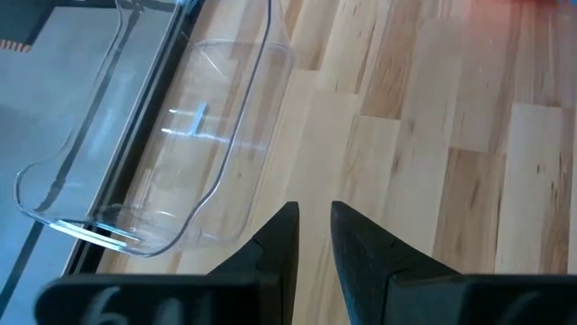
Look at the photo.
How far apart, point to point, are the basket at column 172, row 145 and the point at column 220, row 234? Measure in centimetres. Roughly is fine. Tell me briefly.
Straight line: 12 centimetres.
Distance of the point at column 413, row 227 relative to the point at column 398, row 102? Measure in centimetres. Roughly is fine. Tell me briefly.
Around 12 centimetres, point to point.
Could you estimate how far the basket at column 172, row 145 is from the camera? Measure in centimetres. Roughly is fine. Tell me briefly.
I'd say 34 centimetres.
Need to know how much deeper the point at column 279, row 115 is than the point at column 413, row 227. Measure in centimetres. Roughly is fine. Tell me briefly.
7 centimetres farther.
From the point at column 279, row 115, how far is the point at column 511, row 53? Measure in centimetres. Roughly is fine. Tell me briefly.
Estimated: 22 centimetres.
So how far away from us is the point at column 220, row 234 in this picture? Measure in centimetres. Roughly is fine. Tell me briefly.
29 centimetres.
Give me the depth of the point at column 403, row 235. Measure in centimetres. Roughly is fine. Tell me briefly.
The depth is 24 centimetres.
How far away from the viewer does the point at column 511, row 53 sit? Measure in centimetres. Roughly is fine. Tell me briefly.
I'd estimate 27 centimetres.
